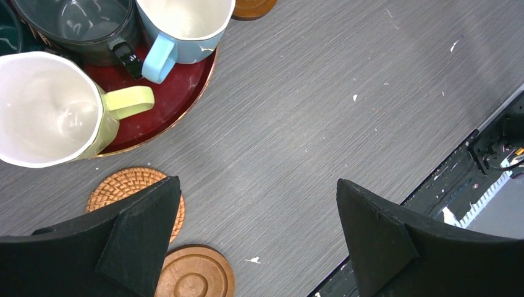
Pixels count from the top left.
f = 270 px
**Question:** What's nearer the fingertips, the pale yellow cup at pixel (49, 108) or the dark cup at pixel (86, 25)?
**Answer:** pale yellow cup

